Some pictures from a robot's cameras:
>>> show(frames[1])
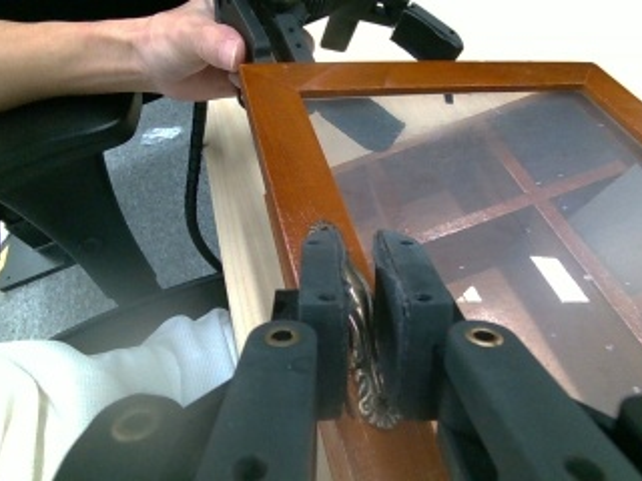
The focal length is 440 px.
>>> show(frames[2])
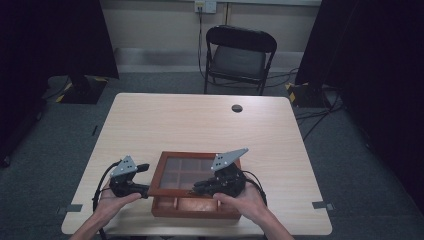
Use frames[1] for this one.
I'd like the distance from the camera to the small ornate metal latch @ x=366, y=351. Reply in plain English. Maybe 9.3 centimetres.
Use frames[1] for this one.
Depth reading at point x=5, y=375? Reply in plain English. 29.6 centimetres or so.
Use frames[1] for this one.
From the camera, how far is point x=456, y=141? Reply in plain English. The depth is 20.2 centimetres.
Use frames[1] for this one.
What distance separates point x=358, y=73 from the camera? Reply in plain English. Looks like 21.2 centimetres.
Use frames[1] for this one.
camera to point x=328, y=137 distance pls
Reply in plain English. Depth: 19.1 centimetres.
